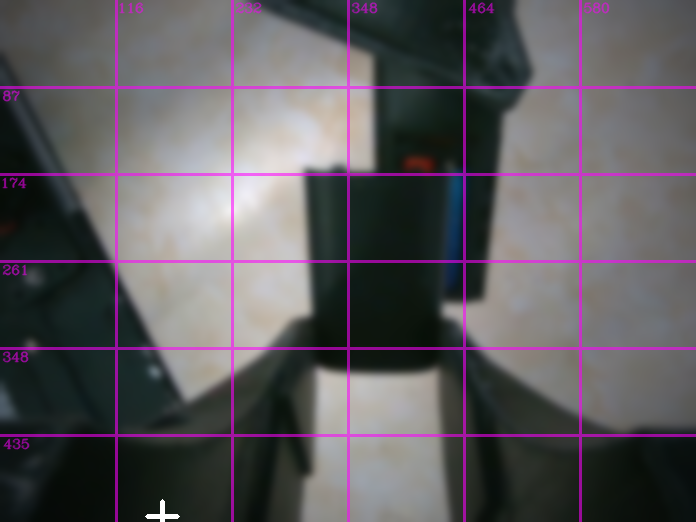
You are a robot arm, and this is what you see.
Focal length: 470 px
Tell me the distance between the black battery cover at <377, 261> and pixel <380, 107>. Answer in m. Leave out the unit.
0.047
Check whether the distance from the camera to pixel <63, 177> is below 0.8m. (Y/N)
Y
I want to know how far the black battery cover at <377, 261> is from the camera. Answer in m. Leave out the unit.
0.134
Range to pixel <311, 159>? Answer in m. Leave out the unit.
0.358
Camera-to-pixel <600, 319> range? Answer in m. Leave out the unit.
0.303
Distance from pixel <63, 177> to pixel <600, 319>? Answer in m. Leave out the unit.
0.426
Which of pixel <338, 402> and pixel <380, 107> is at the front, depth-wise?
pixel <380, 107>
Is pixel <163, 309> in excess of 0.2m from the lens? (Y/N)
Y
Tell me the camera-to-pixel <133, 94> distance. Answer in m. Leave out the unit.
0.395
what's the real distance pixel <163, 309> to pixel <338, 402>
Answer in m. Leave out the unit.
0.151
